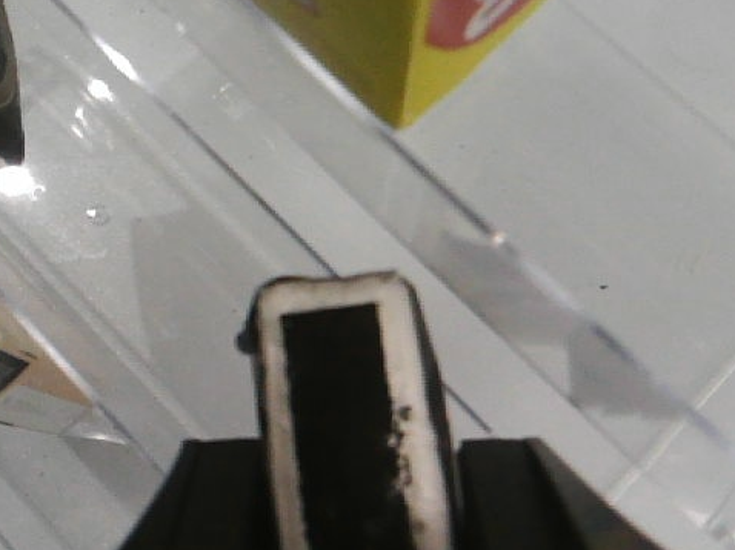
which is deeper the spot at column 446, row 145 or the spot at column 368, row 455
Answer: spot at column 446, row 145
How long would a straight line from the spot at column 53, row 69 to the spot at column 368, row 455 be? Give it in inches.
Answer: 9
How distant is the spot at column 131, row 421 from the spot at column 554, row 134? Give it in inches.
Answer: 7
